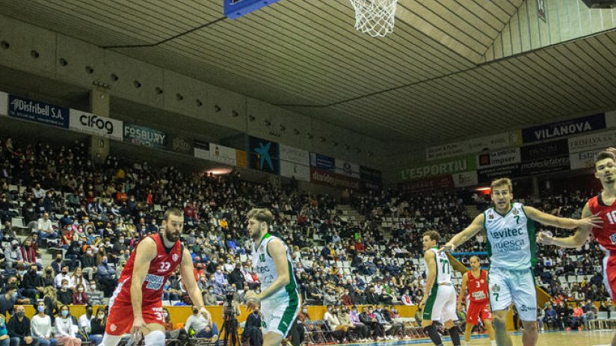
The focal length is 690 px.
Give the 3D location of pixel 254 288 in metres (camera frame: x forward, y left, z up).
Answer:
(20.88, 1.62, -3.47)

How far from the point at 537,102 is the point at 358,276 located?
12.3m

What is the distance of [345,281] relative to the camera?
85.0 feet

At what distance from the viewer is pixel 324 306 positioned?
21.5 meters

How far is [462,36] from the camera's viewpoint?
2395 centimetres

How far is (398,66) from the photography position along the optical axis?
2630 centimetres

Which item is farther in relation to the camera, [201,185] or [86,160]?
[201,185]

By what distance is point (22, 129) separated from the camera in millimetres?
24701

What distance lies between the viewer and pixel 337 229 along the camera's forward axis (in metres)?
33.0

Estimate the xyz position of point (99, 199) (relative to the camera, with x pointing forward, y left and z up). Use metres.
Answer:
(21.92, 6.73, -0.85)

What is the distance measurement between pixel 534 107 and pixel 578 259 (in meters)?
7.30

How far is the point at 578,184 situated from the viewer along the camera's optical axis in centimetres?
4085

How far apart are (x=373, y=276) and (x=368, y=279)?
246mm

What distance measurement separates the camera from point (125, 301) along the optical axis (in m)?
6.88

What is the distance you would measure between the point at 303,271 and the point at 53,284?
34.2 feet

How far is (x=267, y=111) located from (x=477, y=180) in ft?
43.9

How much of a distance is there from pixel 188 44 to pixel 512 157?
67.8 ft

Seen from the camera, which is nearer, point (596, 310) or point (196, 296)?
point (196, 296)

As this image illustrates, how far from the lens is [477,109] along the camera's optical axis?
33.3m

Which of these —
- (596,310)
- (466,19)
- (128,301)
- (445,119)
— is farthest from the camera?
(445,119)

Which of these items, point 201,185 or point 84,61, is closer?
point 84,61

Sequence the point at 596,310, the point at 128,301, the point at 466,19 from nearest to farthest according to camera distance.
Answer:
the point at 128,301 < the point at 466,19 < the point at 596,310

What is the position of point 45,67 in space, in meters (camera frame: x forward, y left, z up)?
(22.93, 8.90, 3.58)
